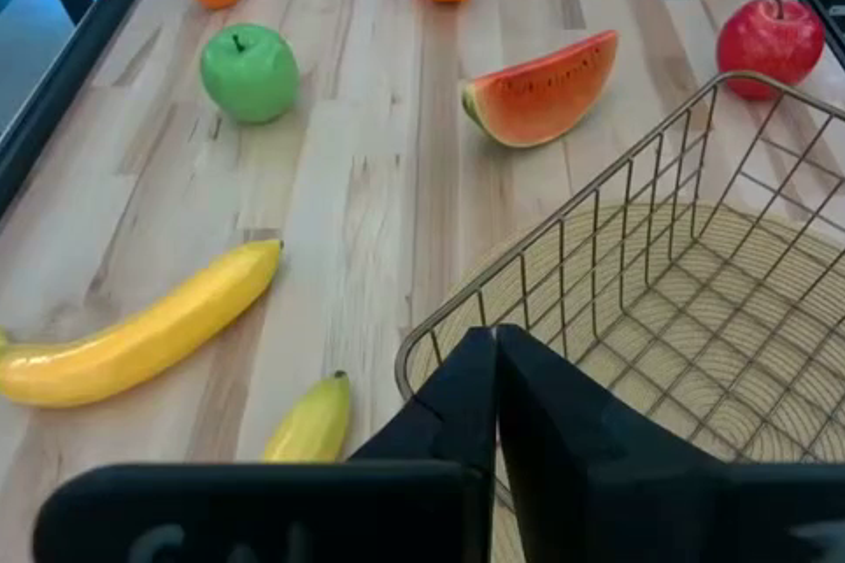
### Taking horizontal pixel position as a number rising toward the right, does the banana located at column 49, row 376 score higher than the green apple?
no

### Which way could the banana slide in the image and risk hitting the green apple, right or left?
right

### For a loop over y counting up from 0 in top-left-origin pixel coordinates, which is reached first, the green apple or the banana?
the green apple

